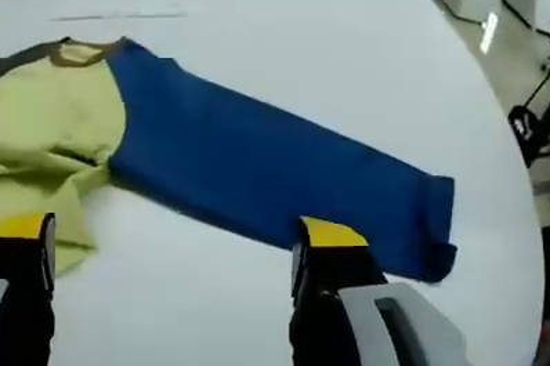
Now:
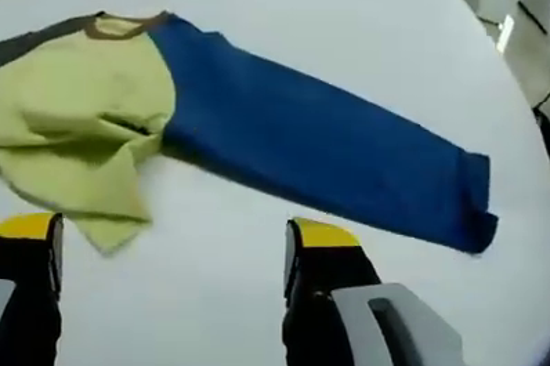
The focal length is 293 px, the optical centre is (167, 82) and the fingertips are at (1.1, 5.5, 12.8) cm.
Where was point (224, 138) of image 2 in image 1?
[168, 168]
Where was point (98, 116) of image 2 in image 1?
[48, 149]
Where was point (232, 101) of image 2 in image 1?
[180, 130]
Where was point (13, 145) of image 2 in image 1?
out of view
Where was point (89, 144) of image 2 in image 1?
[44, 173]
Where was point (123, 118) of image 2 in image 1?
[73, 149]
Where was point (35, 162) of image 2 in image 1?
out of view
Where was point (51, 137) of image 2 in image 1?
[12, 166]
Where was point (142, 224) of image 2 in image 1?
[88, 250]
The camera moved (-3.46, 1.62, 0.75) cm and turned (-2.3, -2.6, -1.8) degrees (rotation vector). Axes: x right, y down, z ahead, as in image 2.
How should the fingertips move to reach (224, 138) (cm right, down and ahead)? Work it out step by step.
Same point in image 1: (168, 168)
Lens distortion: small
With the camera's turn undone = (168, 168) rotated by (2.3, 2.6, 1.8) degrees = (179, 156)
Shift in x = 179 - 224 = -45 px
Pixels from centre = 179 - 167 = 12 px
Depth = (focal length * move right - pixels from centre * move ahead) / shift = (293 * (-3.46) - 12 * 0.75) / (-45) = (-1013.78 - 9) / (-45) = -1022.78 / (-45) = 22.7 cm
Right of the camera: about 4.5 cm
Down from the camera: about 4.5 cm
Offset = (right, down, depth) - fingertips = (4.5, 4.5, 22.7) - (1.1, 5.5, 12.8) = (3.4, -1.0, 9.9) cm
Would the fingertips close on that exact spot? no
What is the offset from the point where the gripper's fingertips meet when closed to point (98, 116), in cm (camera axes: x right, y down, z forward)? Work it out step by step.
Same point in image 1: (48, 149)
Lens distortion: too large to triangulate
Depth by eye: about 21.7 cm
Right of the camera = (x - centre x) * depth / focal length = (98 - 167) * 21.7 / 293 = -5.1 cm
Down from the camera = (y - centre y) * depth / focal length = (116 - 82) * 21.7 / 293 = 2.5 cm
Offset = (right, down, depth) - fingertips = (-5.1, 2.5, 21.7) - (1.1, 5.5, 12.8) = (-6.2, -3.0, 8.9) cm
Would the fingertips close on that exact spot? no
